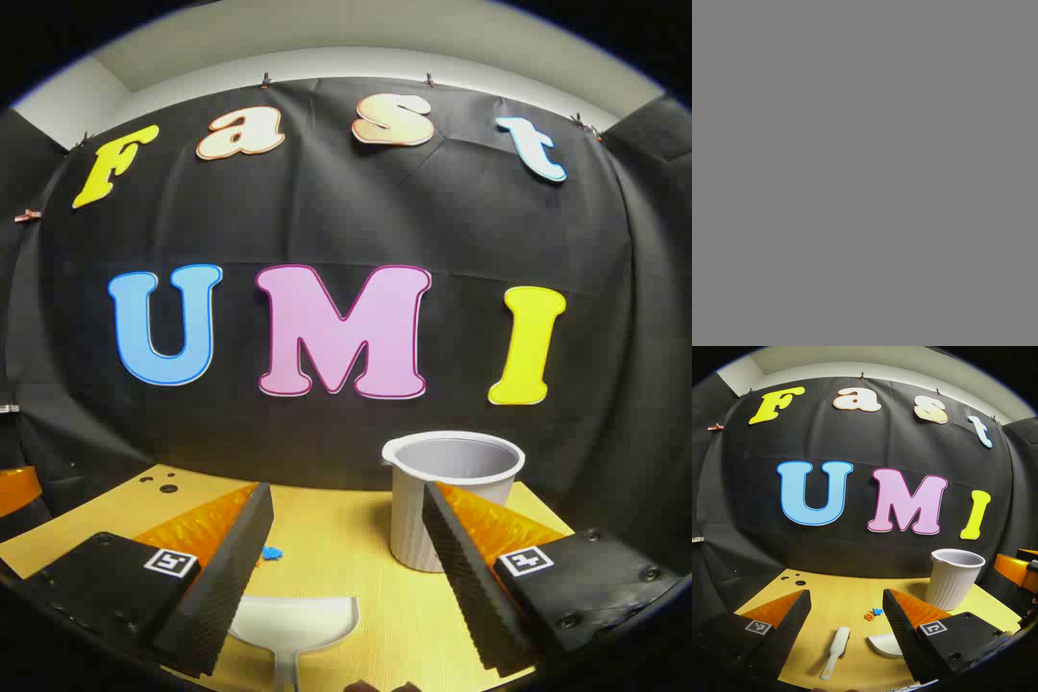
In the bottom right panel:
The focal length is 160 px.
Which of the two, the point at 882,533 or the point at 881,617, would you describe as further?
the point at 882,533

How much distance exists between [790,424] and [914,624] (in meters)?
0.860

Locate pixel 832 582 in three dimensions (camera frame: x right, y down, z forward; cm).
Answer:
(-15.6, 36.1, 69.9)

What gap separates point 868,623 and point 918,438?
0.868 metres

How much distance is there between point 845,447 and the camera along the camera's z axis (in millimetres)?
602

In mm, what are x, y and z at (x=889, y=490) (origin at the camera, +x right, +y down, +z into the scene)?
(107, -140, 638)

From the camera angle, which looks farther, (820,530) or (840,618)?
(820,530)

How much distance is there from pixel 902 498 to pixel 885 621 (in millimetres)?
558

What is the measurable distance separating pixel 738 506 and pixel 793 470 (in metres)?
0.381

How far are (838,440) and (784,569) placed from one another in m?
0.808

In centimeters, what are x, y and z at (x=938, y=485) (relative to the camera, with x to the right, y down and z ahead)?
(33.8, -17.2, 63.3)

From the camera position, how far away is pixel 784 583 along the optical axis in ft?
1.926

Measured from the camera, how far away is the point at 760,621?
2.96 inches

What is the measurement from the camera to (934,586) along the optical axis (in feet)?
1.643

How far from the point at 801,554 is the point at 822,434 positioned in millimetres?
659

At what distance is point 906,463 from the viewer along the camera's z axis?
619 mm

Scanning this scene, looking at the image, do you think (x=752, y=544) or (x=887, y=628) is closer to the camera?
(x=887, y=628)

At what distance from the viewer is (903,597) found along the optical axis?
14.2 cm

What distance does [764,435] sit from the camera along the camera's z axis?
536mm

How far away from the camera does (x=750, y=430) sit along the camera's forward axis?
51.6 centimetres

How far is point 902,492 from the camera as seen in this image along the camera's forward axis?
2.100 ft
